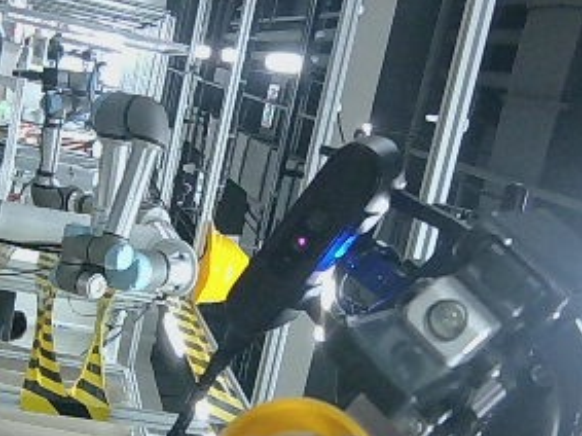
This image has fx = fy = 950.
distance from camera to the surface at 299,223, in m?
0.345 meters
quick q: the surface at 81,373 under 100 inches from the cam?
yes
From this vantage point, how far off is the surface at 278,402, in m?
0.194 meters
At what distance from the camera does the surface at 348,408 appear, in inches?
8.6 inches
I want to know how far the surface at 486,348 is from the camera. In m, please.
0.247 meters
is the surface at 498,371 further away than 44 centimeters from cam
no
